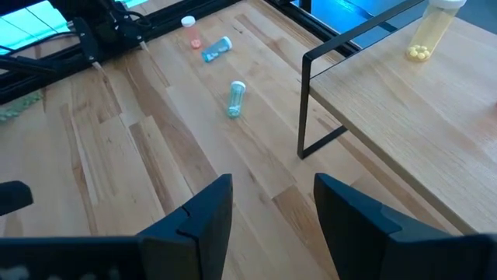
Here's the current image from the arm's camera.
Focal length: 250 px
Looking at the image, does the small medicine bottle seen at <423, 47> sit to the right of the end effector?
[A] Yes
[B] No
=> A
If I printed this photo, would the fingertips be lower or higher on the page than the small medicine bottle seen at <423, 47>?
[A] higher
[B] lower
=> B
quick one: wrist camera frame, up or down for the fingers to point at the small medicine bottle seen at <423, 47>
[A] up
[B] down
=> A
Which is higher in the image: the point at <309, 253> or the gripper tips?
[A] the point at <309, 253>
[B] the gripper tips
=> B
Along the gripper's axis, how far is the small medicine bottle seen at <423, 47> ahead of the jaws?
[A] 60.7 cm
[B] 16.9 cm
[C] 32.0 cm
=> B
